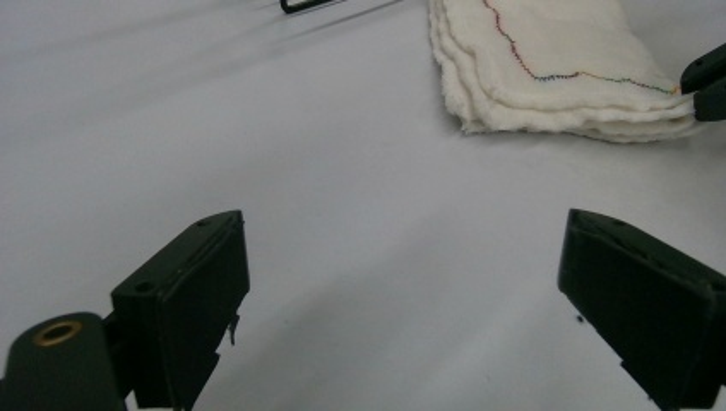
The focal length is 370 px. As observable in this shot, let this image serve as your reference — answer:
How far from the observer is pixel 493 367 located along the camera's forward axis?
0.131 m

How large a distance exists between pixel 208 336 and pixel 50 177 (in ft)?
0.446

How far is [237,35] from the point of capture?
0.738 feet

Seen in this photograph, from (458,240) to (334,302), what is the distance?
0.193ft

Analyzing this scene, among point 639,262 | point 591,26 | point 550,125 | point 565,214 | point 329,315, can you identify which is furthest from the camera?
point 591,26

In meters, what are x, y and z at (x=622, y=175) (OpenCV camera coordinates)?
(0.134, -0.016, 0.191)

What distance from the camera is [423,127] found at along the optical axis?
196 millimetres

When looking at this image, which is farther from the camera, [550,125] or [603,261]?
[550,125]

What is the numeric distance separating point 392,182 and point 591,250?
0.335ft

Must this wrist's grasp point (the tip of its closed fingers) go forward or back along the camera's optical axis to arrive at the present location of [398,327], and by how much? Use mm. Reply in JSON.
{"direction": "forward", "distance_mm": 22}

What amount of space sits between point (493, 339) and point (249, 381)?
87 millimetres

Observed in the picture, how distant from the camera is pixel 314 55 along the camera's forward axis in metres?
0.221

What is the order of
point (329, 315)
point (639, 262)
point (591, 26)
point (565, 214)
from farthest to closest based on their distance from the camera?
point (591, 26) → point (565, 214) → point (329, 315) → point (639, 262)

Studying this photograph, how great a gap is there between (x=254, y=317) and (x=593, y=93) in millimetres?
204

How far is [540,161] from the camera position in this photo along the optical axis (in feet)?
0.624

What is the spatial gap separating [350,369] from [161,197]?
0.342ft

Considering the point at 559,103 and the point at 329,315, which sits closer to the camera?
the point at 329,315

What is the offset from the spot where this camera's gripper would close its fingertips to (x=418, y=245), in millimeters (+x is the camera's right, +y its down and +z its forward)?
(13, 9, 42)

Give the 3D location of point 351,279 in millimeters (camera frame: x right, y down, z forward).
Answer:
(-5, 29, 144)

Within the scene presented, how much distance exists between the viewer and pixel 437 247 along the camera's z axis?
156 millimetres

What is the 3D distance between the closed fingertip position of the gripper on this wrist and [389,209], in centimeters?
5.1

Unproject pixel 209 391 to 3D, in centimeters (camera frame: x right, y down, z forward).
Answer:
(-4.9, 5.9, 11.8)

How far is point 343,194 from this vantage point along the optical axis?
0.546 ft

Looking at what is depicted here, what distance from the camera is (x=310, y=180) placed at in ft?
0.554

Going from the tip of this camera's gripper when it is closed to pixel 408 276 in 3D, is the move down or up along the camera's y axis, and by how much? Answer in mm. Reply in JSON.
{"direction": "down", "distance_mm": 21}

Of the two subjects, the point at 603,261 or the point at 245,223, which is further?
the point at 245,223

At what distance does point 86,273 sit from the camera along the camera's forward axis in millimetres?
135
